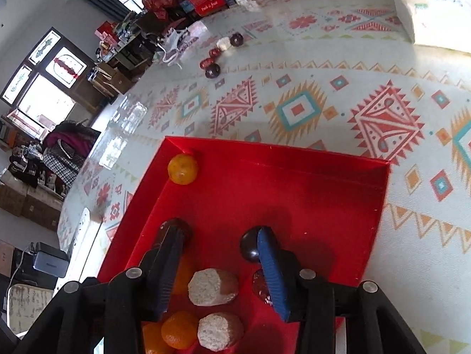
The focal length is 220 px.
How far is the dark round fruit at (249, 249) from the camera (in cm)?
15.3
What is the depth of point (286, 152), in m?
0.153
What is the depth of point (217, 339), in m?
0.120
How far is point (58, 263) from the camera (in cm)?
28.1
